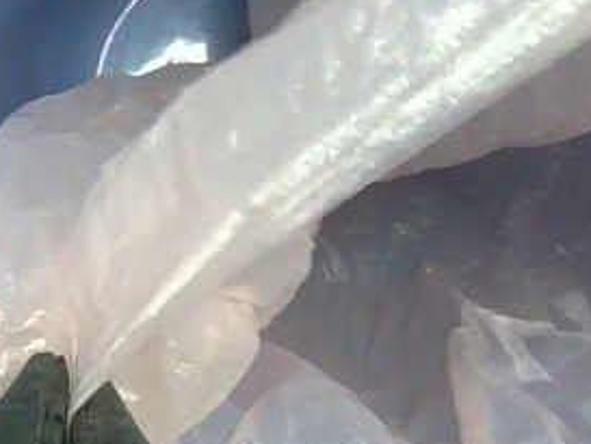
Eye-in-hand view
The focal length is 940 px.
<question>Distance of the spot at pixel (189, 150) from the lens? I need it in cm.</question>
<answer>13.7 cm.</answer>
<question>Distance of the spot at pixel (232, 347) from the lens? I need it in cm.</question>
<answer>15.7 cm.</answer>
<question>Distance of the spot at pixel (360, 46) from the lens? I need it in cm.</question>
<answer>13.6 cm.</answer>
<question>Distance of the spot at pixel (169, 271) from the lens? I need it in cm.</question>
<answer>13.3 cm.</answer>
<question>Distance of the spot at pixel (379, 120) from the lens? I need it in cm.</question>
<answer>13.4 cm.</answer>
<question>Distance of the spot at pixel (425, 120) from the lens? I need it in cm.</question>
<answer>13.4 cm.</answer>
